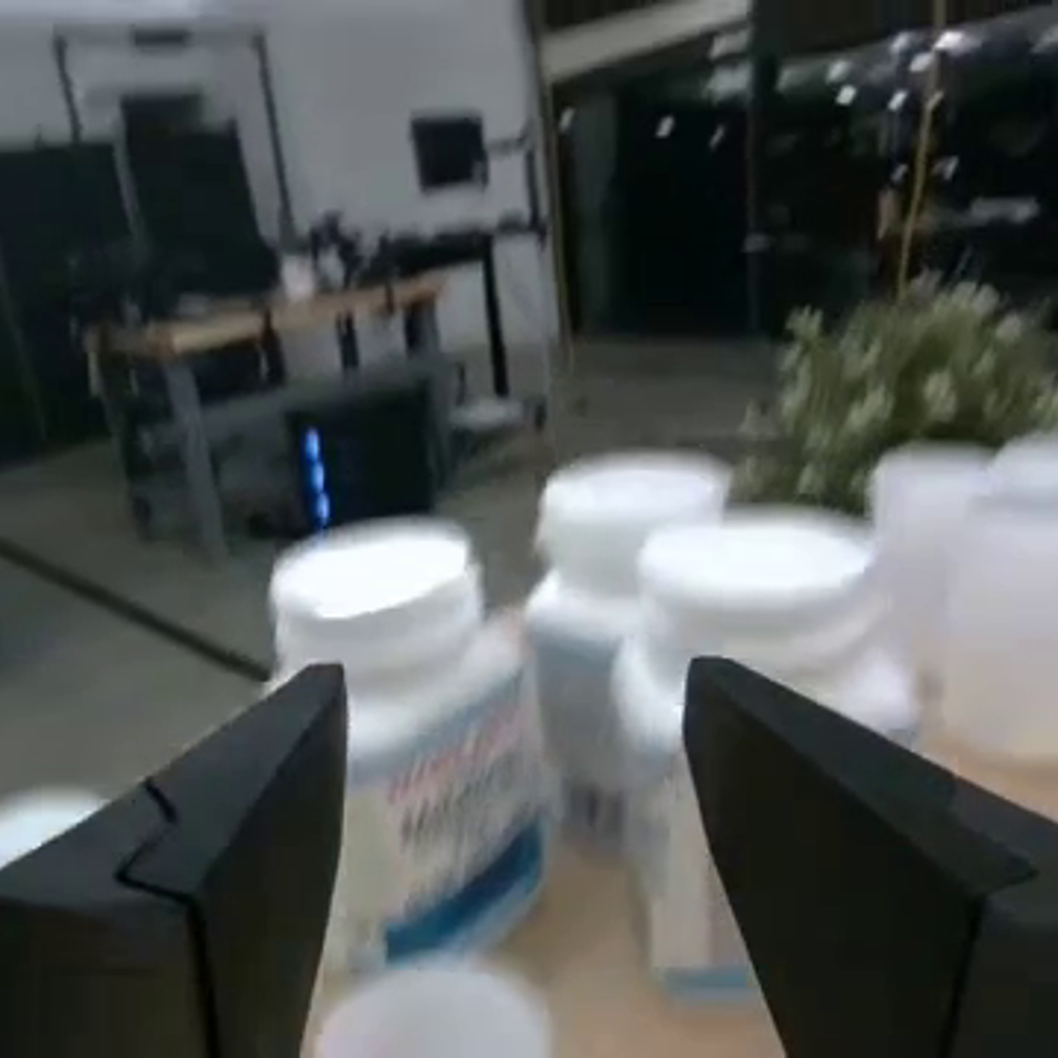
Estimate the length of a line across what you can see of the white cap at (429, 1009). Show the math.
Actual size ≈ 2.4 cm
Opposite edges: (333, 1009), (545, 1009)
Size in the image = 545 − 333 = 212 px
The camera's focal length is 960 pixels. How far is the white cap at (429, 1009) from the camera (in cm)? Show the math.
Distance from the camera = focal length × actual size ÷ size in the image = 960 × 2.4 ÷ 212 = 10.9 cm
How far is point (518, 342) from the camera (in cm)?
496.6
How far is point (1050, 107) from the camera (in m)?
3.388
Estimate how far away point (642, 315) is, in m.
4.784
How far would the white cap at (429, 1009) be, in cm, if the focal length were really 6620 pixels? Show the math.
Distance from the camera = focal length × actual size ÷ size in the image = 6620 × 2.4 ÷ 212 = 74.9 cm
